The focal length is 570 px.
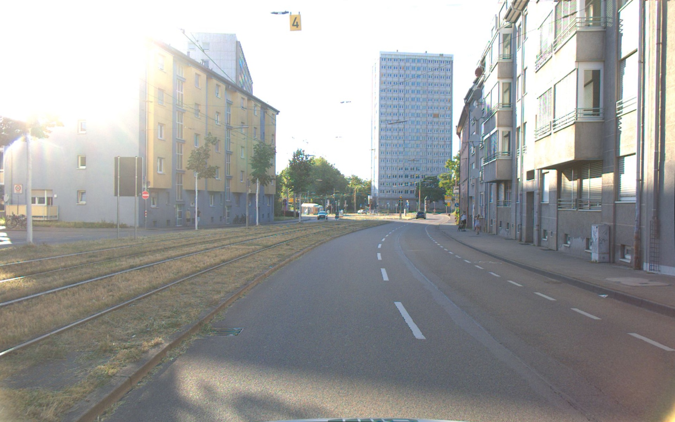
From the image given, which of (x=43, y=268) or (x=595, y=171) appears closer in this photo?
(x=43, y=268)

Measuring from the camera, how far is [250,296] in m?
9.79

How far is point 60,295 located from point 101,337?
2740mm

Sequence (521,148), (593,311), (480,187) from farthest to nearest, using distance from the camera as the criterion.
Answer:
(480,187)
(521,148)
(593,311)

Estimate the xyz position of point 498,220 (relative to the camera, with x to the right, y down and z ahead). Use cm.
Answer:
(1054, 82, 3857)

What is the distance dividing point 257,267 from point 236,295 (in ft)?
13.2

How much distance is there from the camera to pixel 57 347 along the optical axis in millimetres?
5508

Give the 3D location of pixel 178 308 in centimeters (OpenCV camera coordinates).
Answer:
(-224, 131, 773)

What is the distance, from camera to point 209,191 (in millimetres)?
59849

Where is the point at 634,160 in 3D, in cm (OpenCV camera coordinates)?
(815, -125, 1588)

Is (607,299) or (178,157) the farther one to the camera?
(178,157)

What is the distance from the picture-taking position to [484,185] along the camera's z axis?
45172 millimetres

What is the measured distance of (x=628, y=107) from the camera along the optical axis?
53.1 ft

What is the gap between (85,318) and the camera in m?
7.17

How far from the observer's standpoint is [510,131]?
3335cm

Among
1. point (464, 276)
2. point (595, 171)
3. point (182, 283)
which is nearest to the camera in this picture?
point (182, 283)

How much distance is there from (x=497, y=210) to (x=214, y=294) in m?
31.9

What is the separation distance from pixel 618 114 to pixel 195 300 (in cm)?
1384

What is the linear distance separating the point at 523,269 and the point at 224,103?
51457 mm

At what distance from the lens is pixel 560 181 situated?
23.3m

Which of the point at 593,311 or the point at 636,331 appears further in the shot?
the point at 593,311

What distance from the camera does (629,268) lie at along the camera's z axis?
579 inches

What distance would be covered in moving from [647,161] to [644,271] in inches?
109
